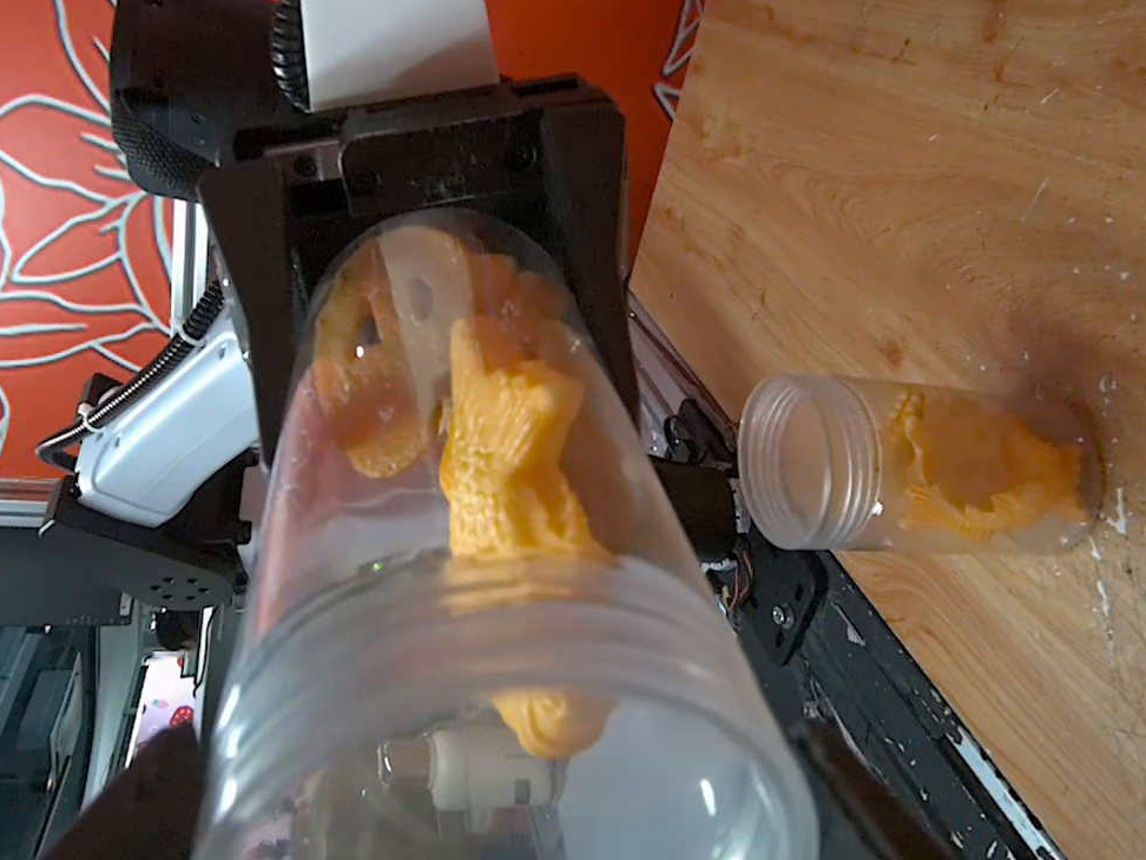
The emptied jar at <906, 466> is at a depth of 302 millimeters.
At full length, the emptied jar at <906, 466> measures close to 143 millimeters.
